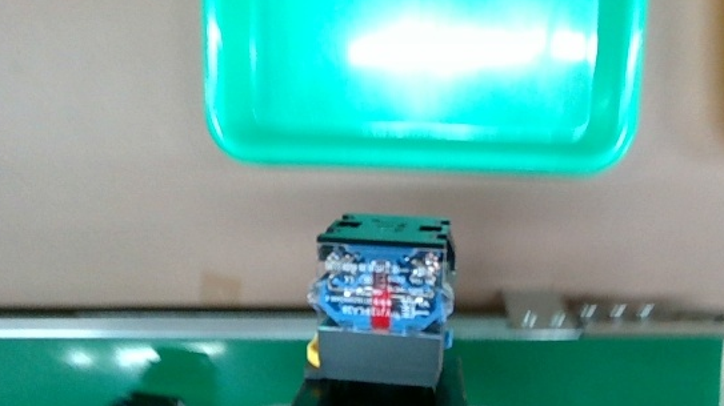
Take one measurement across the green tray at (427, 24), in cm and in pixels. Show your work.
True size ~ 25.0 cm
Edge pixels: (204, 26), (643, 26)
Size in pixels = 643 - 204 = 439 px
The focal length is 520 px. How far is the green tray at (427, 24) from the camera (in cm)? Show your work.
Depth = focal length * true size / size in pixels = 520 * 25.0 / 439 = 29.6 cm
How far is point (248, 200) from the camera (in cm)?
34.3
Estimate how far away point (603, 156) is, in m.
0.294
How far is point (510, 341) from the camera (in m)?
0.266
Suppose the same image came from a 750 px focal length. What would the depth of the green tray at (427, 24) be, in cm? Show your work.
Depth = focal length * true size / size in pixels = 750 * 25.0 / 439 = 42.7 cm
